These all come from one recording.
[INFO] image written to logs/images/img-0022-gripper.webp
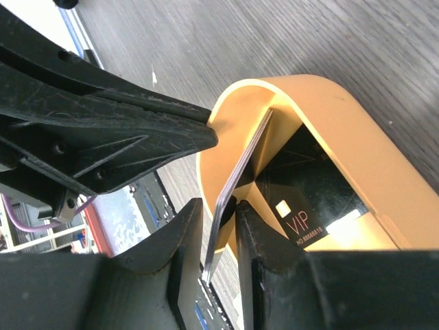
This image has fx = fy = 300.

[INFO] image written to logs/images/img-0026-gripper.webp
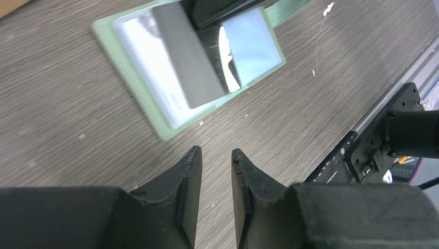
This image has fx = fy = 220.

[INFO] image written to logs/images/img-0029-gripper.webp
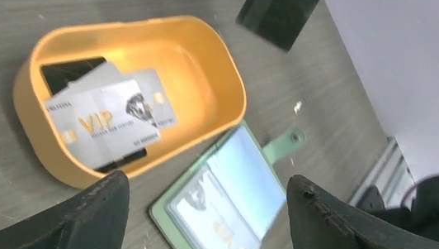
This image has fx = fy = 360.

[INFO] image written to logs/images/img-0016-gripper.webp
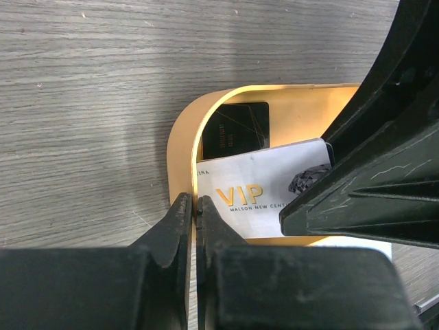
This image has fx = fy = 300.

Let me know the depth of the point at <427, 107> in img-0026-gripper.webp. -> 39.2 centimeters
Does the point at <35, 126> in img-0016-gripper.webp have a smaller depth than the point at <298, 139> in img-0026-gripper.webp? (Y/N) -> Y
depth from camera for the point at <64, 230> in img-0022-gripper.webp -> 356.8 centimeters
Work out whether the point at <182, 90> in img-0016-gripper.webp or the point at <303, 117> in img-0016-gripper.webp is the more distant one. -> The point at <303, 117> in img-0016-gripper.webp
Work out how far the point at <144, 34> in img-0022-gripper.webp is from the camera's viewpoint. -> 30.1 centimeters
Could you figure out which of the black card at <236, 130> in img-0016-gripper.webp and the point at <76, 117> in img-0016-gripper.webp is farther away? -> The black card at <236, 130> in img-0016-gripper.webp
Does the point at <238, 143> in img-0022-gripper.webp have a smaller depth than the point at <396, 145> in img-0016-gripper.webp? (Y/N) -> N
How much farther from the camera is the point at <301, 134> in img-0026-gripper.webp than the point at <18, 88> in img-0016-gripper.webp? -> 12.6 centimeters
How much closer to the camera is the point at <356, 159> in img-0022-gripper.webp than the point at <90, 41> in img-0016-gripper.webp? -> 4.4 centimeters
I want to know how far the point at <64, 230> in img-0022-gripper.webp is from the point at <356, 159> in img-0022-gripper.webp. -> 403.7 centimeters
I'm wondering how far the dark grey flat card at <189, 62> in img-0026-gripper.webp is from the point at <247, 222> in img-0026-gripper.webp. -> 15.3 centimeters
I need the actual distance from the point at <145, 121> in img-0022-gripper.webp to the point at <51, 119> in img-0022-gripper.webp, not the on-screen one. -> 4.0 centimeters
